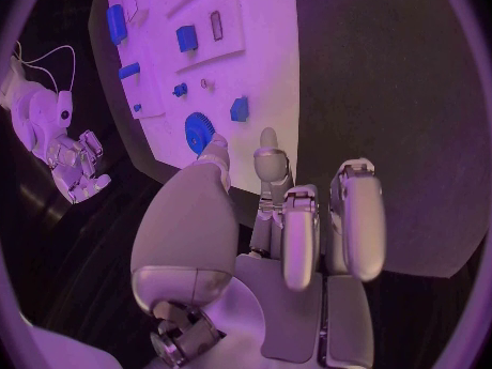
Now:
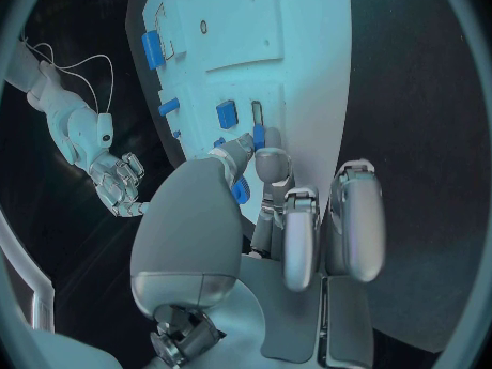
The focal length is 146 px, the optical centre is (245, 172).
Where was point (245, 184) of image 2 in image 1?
[210, 124]
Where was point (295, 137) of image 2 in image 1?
[254, 33]
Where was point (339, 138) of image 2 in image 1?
[295, 15]
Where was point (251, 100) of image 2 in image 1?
[210, 13]
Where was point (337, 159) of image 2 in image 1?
[298, 37]
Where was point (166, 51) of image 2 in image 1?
[130, 13]
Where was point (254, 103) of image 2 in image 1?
[212, 15]
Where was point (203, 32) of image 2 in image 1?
out of view
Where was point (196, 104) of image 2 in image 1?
[156, 59]
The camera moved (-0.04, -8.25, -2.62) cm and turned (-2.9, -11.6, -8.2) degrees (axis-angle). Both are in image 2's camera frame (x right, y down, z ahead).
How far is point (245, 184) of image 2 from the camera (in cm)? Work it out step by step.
Same point in image 1: (210, 124)
Lens distortion: too large to triangulate
Depth ≈ 22.5 cm
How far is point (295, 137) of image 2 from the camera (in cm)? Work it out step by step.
Same point in image 1: (254, 33)
Lens distortion: too large to triangulate
Depth ≈ 13.1 cm
